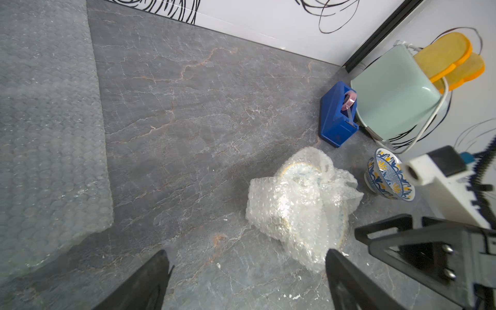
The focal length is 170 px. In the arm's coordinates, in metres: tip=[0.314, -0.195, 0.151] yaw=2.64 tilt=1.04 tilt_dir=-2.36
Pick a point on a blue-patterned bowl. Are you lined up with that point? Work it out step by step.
Blue-patterned bowl: pixel (381, 180)
Spot straight below the gripper: (194, 257)
Offset right in the image ≈ 0.352 m
Offset up in the image ≈ 0.132 m
Image right, in the arm's axes = (cos(yaw), sin(yaw)) = (cos(2.64), sin(2.64)) = (-0.877, 0.481)
Image up, in the arm's axes = (-sin(yaw), cos(yaw)) = (-0.481, -0.877)
Move = offset right × image right + offset up × image up = 0.352 × (-0.877, 0.481) + 0.132 × (-0.481, -0.877) = (-0.372, 0.054) m
Goal = tip + move = (0.314, -0.195) + (-0.372, 0.054) = (-0.058, -0.141) m
Length of the move = √((-0.372)² + 0.054²) = 0.376 m
Lined up (within 0.02 m)? 0.376 ≥ 0.02, so no
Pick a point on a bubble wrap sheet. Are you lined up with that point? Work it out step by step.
Bubble wrap sheet: pixel (55, 207)
Spot straight below the gripper: (194, 257)
Offset right in the image ≈ -0.145 m
Offset up in the image ≈ 0.042 m
Image right, in the arm's axes = (cos(yaw), sin(yaw)) = (cos(2.64), sin(2.64)) = (-0.877, 0.481)
Image up, in the arm's axes = (-sin(yaw), cos(yaw)) = (-0.481, -0.877)
Move = offset right × image right + offset up × image up = -0.145 × (-0.877, 0.481) + 0.042 × (-0.481, -0.877) = (0.107, -0.107) m
Goal = tip + move = (0.314, -0.195) + (0.107, -0.107) = (0.421, -0.302) m
Length of the move = √(0.107² + (-0.107)²) = 0.151 m
Lined up (within 0.02 m)? 0.151 ≥ 0.02, so no
